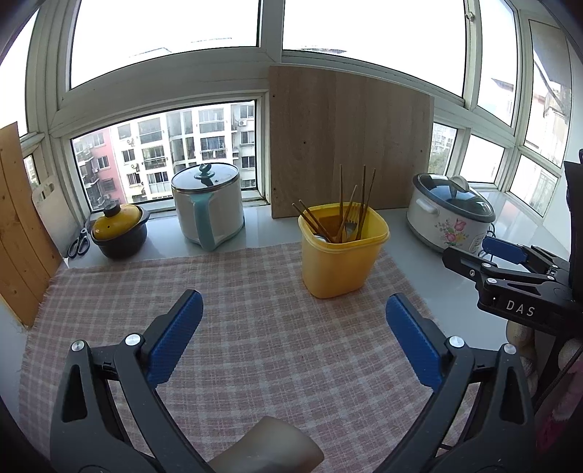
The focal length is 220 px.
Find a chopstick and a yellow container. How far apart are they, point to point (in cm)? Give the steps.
Chopstick: at (339, 235), depth ≈ 41.1 cm
Yellow container: at (335, 270), depth ≈ 34.9 cm
Difference across the image ≈ 5.7 cm
Depth difference = 41.1 − 34.9 = 6.2 cm
Distance = √(difference across the image² + depth difference²) = √(5.7² + 6.2²) = 8.4 cm
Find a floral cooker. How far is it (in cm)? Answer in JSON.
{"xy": [446, 214], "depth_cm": 44.8}
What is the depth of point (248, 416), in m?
0.223
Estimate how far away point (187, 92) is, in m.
0.435
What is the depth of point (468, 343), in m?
0.295
